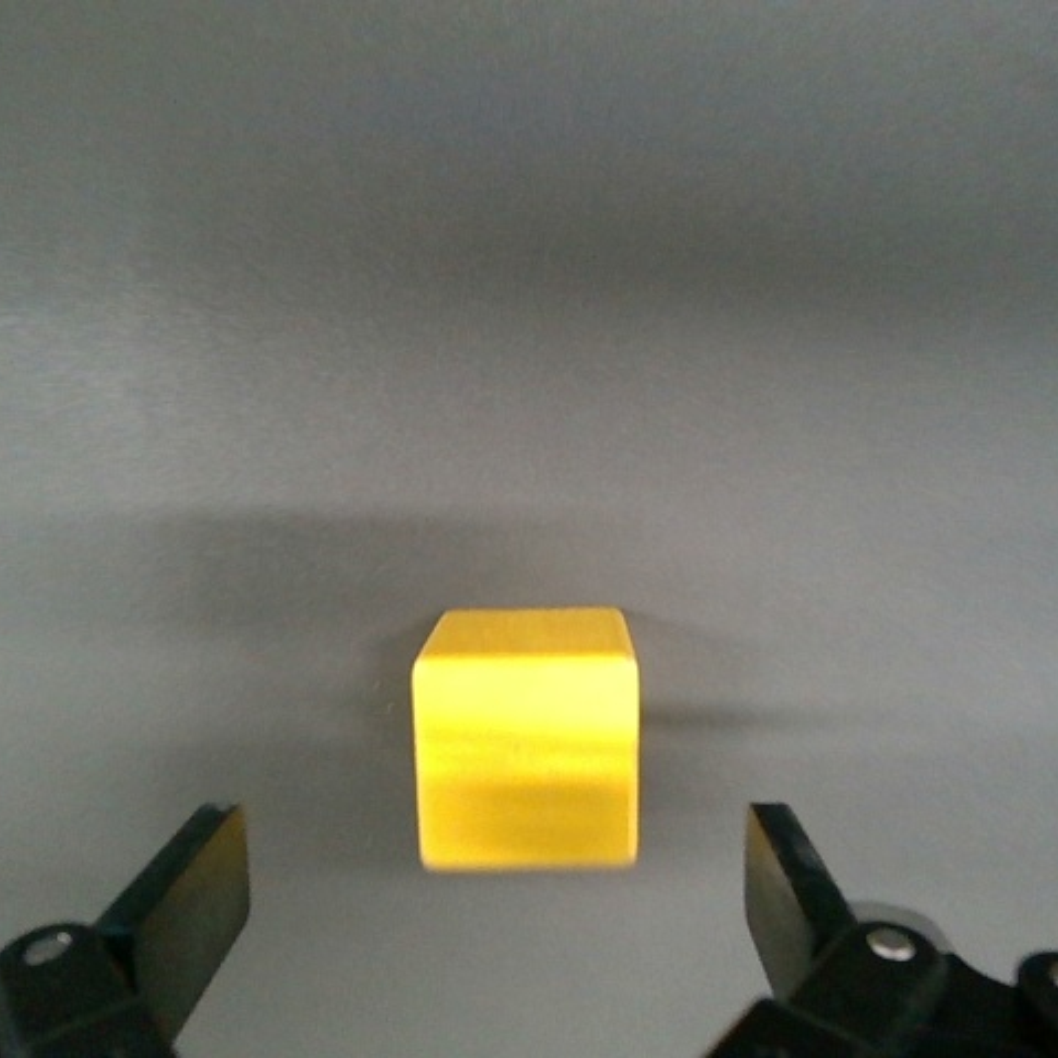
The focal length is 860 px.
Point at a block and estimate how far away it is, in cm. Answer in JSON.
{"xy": [525, 706], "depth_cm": 18.5}
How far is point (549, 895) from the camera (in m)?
0.25
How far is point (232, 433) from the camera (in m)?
0.23
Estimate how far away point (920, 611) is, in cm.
23.5
